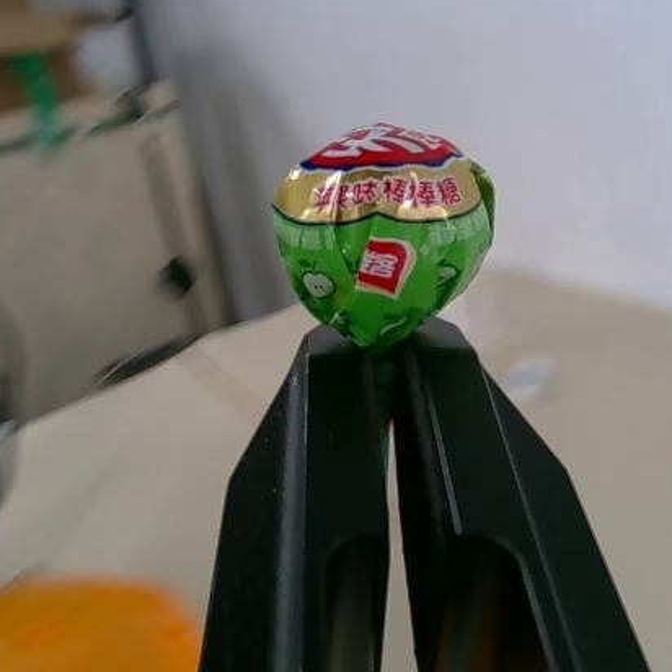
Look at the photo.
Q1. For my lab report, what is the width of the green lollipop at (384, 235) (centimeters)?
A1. 2.7 cm

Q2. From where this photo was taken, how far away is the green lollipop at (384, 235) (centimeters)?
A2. 7.3 cm

